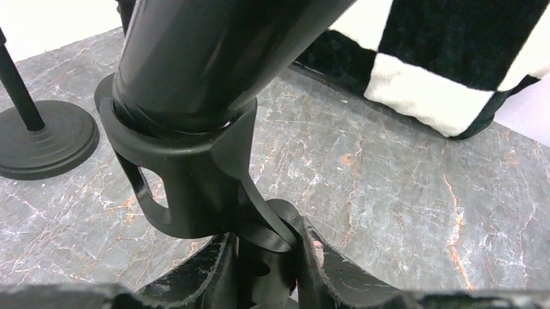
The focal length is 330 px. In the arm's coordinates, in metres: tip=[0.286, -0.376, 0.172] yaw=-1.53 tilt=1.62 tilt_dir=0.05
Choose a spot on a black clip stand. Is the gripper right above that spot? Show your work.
Black clip stand: pixel (33, 152)
Spot straight below the gripper: (269, 224)
Error right in the picture ≈ -0.225 m
Error up in the picture ≈ 0.161 m
Picture right, in the arm's axes = (cos(yaw), sin(yaw)) = (cos(-1.53), sin(-1.53)) = (0.041, -0.999)
Picture up, in the arm's axes = (-sin(yaw), cos(yaw)) = (0.999, 0.041)
Move = error right * picture right + error up * picture up = -0.225 * (0.041, -0.999) + 0.161 * (0.999, 0.041) = (0.152, 0.231) m
Goal = tip + move = (0.286, -0.376) + (0.152, 0.231) = (0.438, -0.145) m
Length of the move = sqrt(0.152^2 + 0.231^2) = 0.277 m
Lined up (within 0.02 m)? 0.277 >= 0.02, so no
